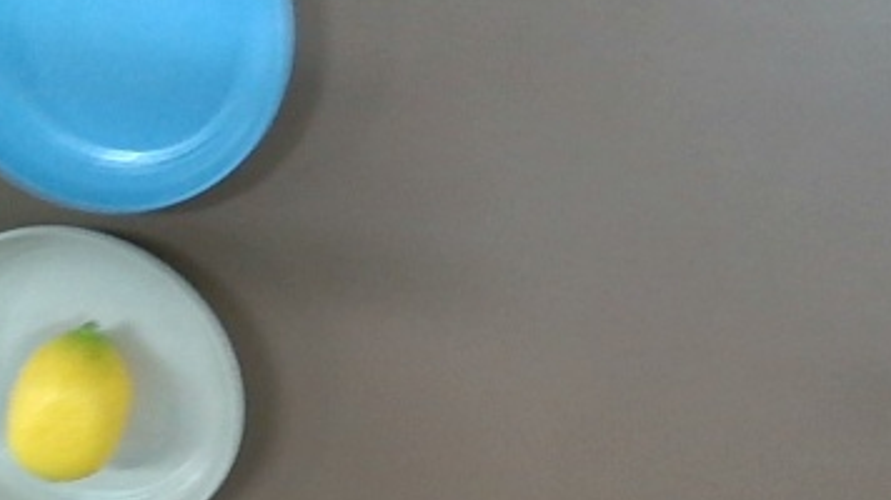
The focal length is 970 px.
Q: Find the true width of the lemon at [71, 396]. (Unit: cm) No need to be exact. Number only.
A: 6
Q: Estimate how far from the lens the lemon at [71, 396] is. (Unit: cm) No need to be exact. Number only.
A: 51
